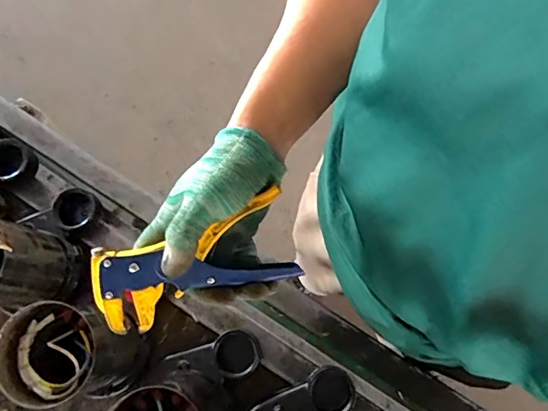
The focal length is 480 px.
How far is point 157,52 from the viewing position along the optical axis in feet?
5.209

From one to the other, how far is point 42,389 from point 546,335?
42.5 cm

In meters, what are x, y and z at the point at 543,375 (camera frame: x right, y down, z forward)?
(0.205, 0.129, 0.365)

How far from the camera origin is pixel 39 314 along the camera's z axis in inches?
18.32

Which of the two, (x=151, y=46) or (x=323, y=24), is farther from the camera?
(x=151, y=46)

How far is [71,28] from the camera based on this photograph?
1.563 meters

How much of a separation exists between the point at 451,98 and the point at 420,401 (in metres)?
0.452

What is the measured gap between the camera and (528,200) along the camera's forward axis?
0.239 metres

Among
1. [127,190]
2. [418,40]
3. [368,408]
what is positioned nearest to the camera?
[418,40]

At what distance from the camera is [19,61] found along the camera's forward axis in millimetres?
1490

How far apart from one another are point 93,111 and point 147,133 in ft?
0.594

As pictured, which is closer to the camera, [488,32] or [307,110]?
[488,32]

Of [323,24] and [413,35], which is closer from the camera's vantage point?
[413,35]

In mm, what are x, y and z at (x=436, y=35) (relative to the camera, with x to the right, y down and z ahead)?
(79, -83, 233)

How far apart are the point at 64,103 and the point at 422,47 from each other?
4.720ft

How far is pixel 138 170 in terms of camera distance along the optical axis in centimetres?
143.2

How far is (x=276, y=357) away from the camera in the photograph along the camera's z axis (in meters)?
0.590

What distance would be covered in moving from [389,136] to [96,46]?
1.483 m

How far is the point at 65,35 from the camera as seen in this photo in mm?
1549

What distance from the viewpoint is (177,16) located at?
5.351 ft

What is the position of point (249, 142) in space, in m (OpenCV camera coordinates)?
(-0.020, -0.050, 0.379)

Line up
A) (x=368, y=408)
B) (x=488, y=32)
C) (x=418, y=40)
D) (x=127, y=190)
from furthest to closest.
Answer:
(x=127, y=190) > (x=368, y=408) > (x=418, y=40) > (x=488, y=32)

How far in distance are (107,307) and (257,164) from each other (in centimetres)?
16.5
